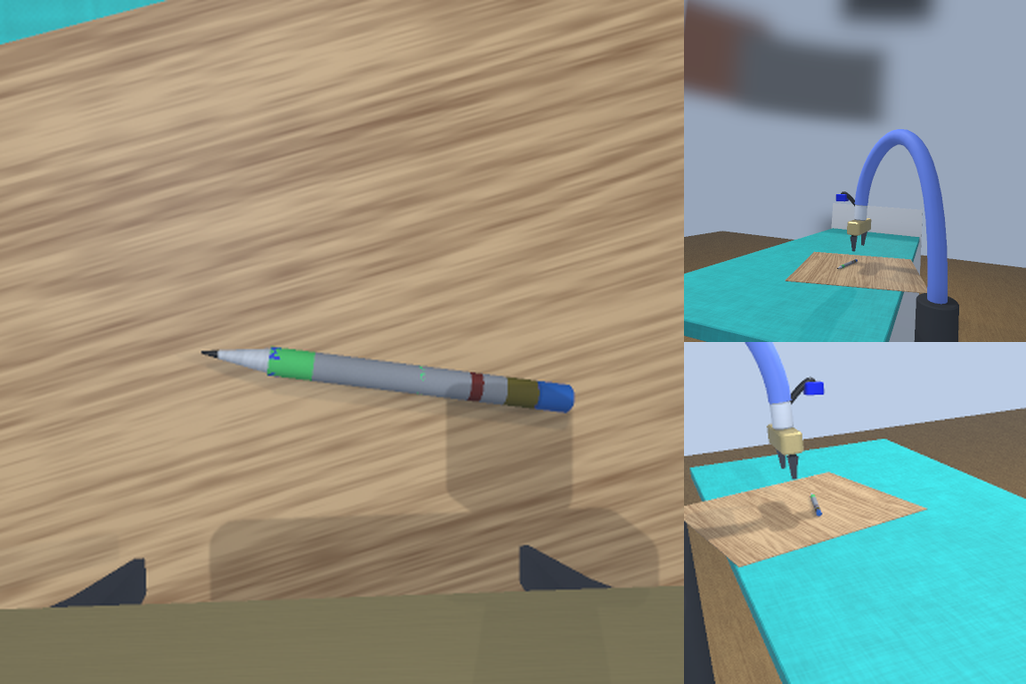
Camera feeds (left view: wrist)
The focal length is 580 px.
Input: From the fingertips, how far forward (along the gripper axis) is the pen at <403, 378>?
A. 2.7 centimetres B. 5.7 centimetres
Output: B
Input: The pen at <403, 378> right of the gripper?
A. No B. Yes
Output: B
